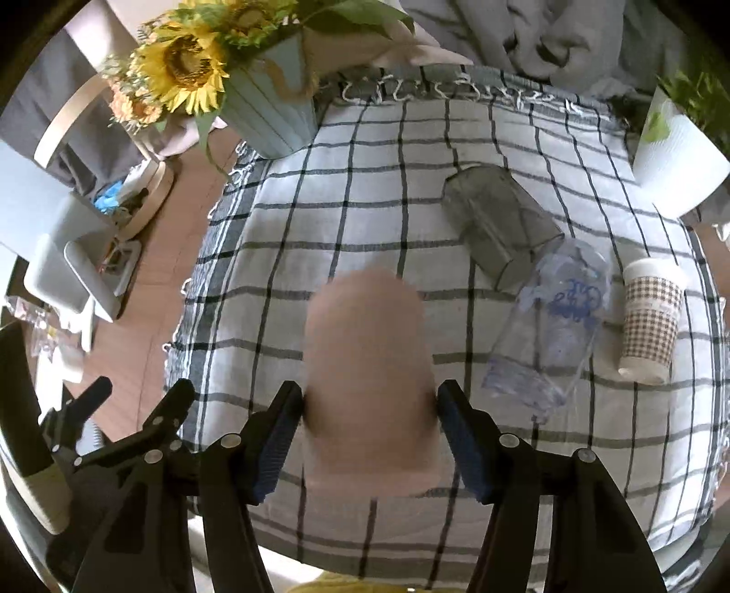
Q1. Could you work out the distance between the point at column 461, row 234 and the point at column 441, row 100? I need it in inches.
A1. around 9.7 in

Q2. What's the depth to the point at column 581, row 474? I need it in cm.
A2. around 5.1 cm

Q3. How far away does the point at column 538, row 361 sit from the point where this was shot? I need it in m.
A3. around 0.138 m

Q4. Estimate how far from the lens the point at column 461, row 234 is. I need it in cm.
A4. around 23.2 cm

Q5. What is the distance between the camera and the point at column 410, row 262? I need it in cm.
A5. around 24.1 cm

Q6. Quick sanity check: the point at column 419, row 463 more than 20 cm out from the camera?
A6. no

